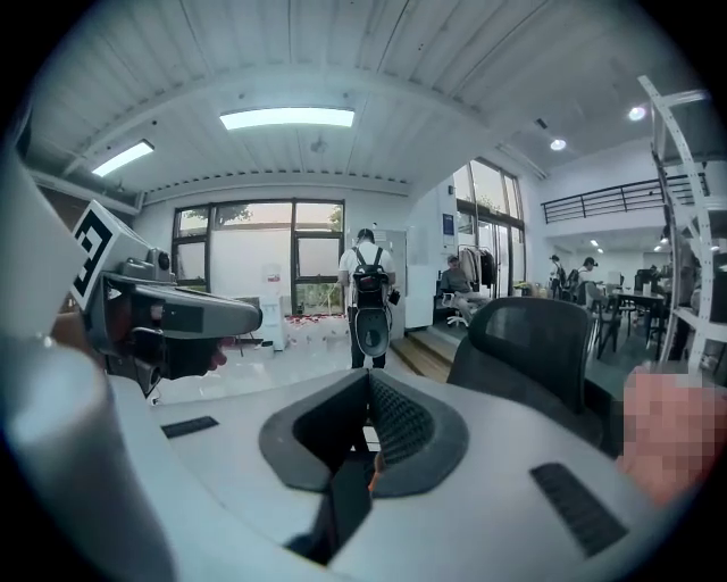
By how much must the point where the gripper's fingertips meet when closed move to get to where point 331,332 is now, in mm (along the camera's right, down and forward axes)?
(-568, 704, 2538)

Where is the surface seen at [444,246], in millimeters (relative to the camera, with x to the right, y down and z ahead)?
(1611, -813, 3321)

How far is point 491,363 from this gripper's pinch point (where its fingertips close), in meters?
0.50

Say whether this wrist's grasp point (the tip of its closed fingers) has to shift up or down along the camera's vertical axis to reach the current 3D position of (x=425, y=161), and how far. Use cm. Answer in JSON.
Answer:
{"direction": "up", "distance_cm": 197.7}

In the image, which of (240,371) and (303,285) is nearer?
(240,371)

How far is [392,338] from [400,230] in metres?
1.79

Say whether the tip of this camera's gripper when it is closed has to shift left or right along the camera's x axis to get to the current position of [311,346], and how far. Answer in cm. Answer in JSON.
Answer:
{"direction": "left", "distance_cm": 83.0}

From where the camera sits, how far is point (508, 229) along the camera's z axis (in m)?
4.12

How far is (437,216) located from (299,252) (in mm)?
2866

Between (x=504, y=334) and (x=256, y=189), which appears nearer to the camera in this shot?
(x=504, y=334)

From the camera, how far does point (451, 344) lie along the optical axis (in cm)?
217.0

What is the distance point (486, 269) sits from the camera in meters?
3.37

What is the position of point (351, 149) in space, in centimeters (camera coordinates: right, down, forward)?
(-21.9, -191.7, 203.5)

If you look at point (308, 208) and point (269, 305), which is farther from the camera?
point (308, 208)

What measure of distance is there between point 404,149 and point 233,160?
2591 millimetres

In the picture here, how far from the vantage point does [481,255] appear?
11.090 ft

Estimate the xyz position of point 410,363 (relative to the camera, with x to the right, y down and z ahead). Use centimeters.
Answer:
(54.7, 98.1, 200.1)

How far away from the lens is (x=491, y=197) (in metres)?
3.89

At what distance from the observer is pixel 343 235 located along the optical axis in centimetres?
314.4

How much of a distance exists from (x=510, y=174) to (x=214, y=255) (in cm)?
837.1

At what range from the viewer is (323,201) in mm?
3036

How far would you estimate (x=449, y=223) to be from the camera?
3.33m

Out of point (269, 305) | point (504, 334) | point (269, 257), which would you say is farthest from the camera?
point (269, 257)

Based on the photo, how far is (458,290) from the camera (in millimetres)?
2595

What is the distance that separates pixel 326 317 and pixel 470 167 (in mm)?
5209

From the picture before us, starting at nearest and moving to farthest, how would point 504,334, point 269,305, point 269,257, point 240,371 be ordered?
point 504,334 → point 240,371 → point 269,305 → point 269,257

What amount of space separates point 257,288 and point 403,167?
10.902ft
